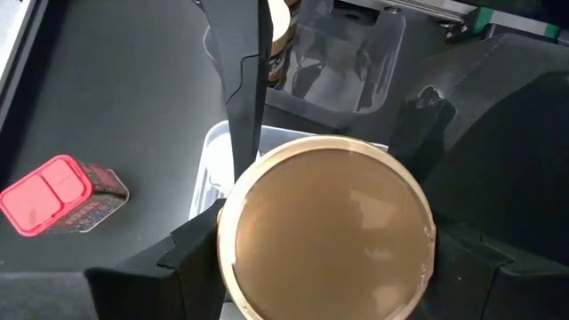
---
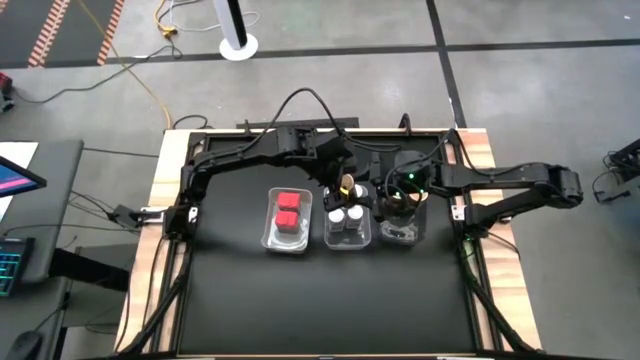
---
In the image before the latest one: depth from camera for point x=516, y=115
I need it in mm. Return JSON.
{"answer_mm": 415}
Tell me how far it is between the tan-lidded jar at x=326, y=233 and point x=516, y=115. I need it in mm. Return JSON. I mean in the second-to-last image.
{"answer_mm": 475}
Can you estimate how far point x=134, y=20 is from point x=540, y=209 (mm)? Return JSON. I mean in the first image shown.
{"answer_mm": 601}
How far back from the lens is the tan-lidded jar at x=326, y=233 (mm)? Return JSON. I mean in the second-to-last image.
{"answer_mm": 80}
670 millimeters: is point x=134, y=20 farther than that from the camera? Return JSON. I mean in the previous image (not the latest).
{"answer": false}
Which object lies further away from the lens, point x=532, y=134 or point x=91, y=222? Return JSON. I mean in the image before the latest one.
{"answer": "point x=532, y=134"}
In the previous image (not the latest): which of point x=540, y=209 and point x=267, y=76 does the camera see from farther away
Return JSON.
{"answer": "point x=540, y=209"}
